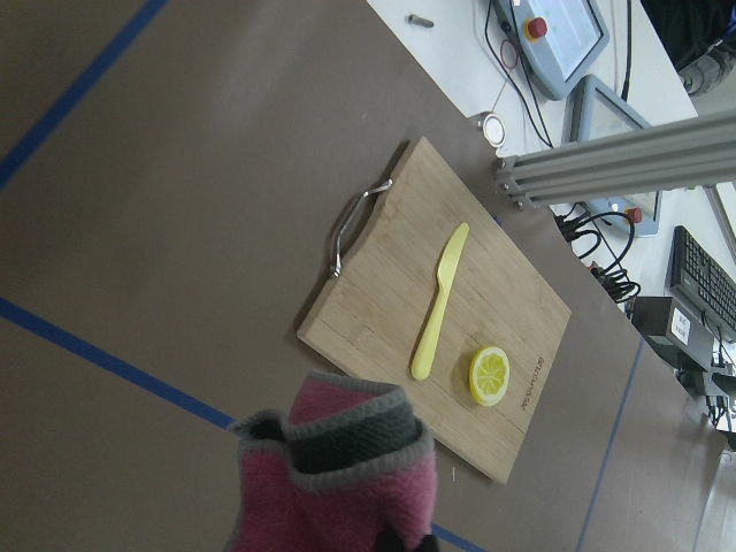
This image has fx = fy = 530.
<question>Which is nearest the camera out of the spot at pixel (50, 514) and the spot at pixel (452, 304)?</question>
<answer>The spot at pixel (50, 514)</answer>
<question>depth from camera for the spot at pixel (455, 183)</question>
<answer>Approx. 562mm</answer>
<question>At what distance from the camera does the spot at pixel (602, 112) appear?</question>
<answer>Approx. 932mm</answer>
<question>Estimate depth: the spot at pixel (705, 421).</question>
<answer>Approx. 1008mm</answer>
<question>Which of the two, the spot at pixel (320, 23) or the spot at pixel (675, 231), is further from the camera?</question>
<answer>The spot at pixel (675, 231)</answer>
